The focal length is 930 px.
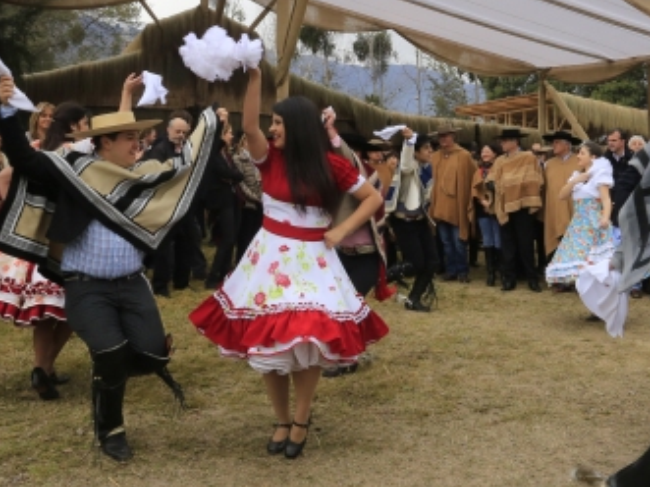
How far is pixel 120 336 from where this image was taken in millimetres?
4378

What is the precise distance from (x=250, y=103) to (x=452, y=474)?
195 centimetres

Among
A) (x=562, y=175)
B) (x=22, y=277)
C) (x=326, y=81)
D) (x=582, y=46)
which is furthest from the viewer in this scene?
(x=326, y=81)

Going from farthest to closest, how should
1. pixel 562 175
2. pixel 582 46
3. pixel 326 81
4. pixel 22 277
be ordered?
pixel 326 81 → pixel 582 46 → pixel 562 175 → pixel 22 277

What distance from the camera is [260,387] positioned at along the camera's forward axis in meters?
5.88

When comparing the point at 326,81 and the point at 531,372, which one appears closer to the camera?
the point at 531,372

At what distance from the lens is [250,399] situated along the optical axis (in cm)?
560

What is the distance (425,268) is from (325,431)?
4202mm

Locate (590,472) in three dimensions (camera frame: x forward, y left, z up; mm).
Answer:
(3965, -1148, -991)

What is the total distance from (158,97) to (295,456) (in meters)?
1.88

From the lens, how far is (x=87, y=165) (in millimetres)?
4478

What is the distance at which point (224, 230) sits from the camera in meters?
9.90

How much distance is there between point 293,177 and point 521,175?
662cm

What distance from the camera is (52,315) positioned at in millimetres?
5416

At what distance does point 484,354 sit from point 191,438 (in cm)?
269

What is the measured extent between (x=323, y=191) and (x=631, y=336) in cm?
415

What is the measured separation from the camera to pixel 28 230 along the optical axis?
4.62 metres

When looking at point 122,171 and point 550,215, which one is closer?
point 122,171

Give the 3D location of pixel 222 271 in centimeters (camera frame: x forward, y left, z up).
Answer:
(1005, 109, -30)

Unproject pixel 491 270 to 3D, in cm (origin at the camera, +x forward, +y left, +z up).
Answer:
(1111, -202, -32)

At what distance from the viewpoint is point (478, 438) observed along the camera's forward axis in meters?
4.73

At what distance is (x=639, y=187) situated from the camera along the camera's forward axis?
10.9ft
